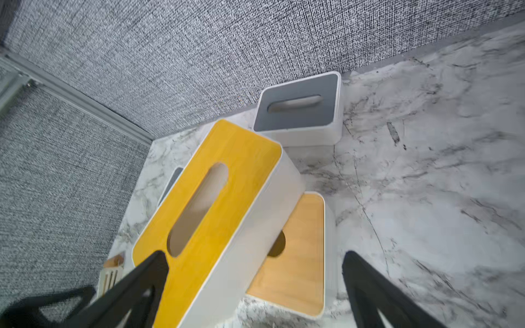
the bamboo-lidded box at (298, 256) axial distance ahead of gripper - 8.9 centimeters
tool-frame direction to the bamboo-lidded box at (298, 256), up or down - Down
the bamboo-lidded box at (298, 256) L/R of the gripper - Right
